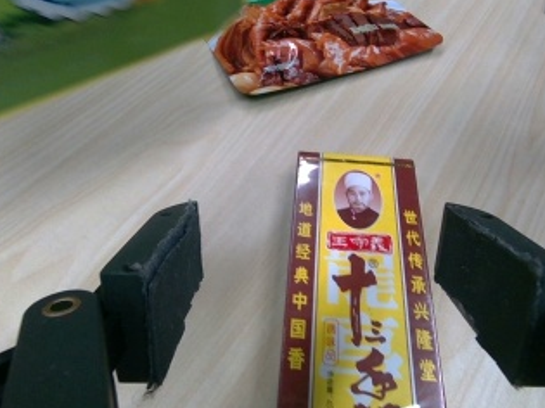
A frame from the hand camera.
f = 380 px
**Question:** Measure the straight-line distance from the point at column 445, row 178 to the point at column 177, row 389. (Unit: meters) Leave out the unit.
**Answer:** 0.173

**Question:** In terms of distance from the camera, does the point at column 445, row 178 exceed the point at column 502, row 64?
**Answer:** no

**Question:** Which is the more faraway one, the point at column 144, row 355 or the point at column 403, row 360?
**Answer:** point at column 403, row 360

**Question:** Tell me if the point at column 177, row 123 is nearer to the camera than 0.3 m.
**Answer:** yes

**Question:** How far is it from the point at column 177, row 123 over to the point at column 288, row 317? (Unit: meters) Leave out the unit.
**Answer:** 0.146

